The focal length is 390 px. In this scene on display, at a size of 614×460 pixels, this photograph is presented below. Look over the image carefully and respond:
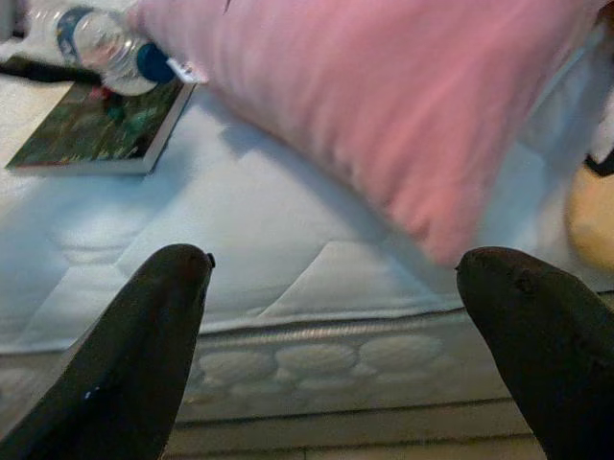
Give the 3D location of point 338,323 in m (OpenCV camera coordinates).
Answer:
(0.023, 0.069, 0.280)

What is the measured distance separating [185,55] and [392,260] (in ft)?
0.604

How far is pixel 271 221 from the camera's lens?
0.841ft

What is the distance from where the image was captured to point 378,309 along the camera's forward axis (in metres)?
0.263

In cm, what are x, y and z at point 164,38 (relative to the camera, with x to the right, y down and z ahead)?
(-9.5, -12.8, 26.1)

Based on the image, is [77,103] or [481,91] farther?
[77,103]

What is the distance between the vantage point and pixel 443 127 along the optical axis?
0.478 feet

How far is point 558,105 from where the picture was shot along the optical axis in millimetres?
224

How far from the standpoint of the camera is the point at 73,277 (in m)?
0.280

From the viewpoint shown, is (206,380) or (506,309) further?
(206,380)

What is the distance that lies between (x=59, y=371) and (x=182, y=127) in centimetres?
27.1

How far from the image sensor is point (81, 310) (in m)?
0.281

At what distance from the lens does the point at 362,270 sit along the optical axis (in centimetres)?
25.0

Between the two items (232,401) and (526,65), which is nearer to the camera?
(526,65)

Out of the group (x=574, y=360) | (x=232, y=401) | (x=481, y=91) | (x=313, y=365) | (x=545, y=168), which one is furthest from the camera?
(x=232, y=401)

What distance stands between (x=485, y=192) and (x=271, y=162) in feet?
0.502

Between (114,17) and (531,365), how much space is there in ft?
1.177

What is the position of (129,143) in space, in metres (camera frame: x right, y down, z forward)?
(-0.133, -0.065, 0.296)

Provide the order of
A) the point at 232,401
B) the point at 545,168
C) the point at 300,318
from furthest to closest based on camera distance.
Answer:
the point at 232,401
the point at 300,318
the point at 545,168

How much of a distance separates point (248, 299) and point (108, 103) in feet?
0.723

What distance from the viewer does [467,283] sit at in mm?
97

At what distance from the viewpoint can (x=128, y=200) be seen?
28.4cm

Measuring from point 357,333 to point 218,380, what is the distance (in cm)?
14.1
